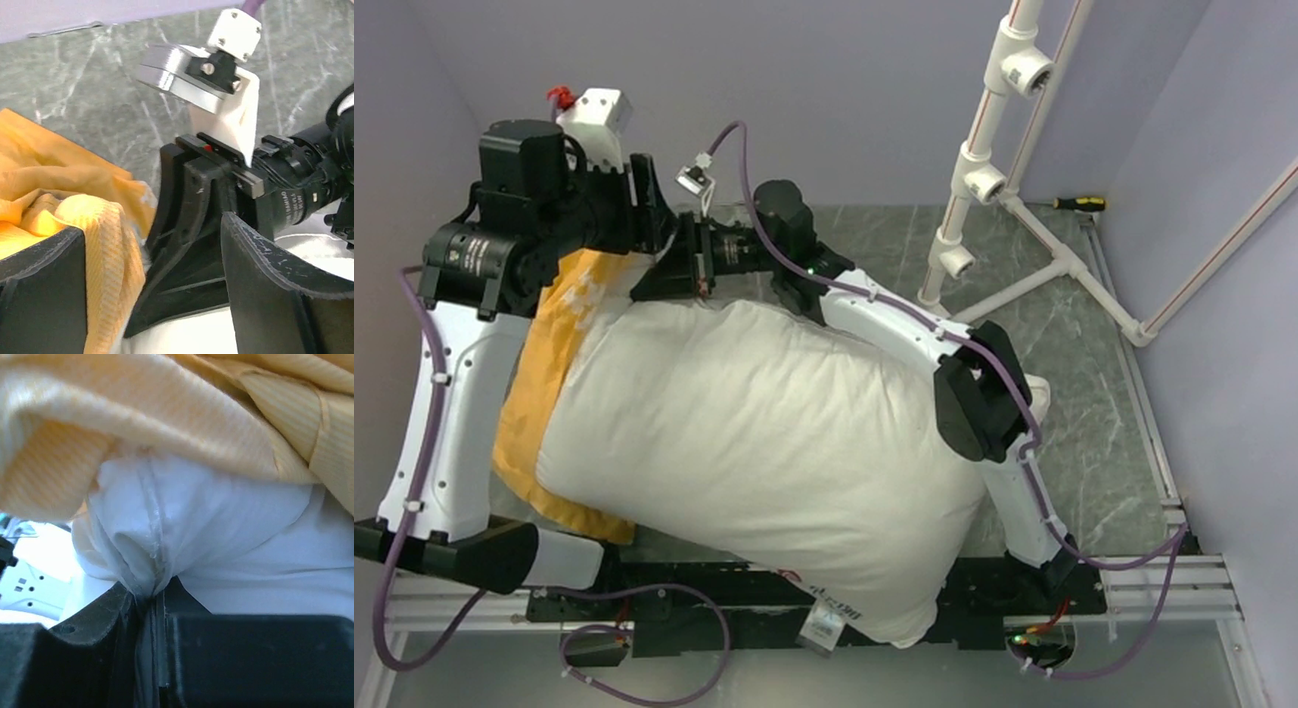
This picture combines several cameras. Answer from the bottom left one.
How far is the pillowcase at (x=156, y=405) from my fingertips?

Close to 82mm.

